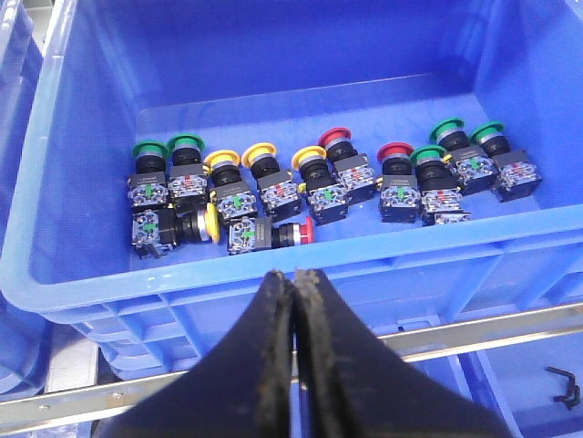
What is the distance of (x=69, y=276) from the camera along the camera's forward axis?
287 mm

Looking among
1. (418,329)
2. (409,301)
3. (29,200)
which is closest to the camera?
(29,200)

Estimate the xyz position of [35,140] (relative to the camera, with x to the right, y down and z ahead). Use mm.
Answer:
(-164, -38, 290)

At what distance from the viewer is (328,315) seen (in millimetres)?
87

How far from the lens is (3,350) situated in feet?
0.979

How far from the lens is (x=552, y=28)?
15.50 inches

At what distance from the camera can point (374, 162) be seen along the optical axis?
18.85 inches

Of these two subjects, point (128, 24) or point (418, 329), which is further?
point (128, 24)

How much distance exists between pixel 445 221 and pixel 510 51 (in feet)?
0.642

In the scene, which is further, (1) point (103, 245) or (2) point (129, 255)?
(2) point (129, 255)

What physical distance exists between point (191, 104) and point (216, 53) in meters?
0.075

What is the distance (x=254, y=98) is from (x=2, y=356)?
35.9 cm

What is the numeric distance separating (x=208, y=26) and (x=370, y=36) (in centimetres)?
17.8

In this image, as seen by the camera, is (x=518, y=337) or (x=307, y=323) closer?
(x=307, y=323)

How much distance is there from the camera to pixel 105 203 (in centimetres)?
37.1

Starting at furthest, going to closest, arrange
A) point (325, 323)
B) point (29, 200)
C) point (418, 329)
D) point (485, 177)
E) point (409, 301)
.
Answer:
point (485, 177) → point (418, 329) → point (409, 301) → point (29, 200) → point (325, 323)

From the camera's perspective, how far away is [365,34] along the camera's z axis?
1.635 feet

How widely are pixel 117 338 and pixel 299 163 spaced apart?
0.240 m

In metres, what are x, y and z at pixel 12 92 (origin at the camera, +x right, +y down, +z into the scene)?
(-0.214, -0.082, 0.347)

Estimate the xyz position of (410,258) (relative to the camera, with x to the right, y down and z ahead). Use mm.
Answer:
(69, 34, 263)

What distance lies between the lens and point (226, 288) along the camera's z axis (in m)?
0.255

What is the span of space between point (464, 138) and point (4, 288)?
0.411m

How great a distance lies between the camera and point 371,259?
9.60 inches
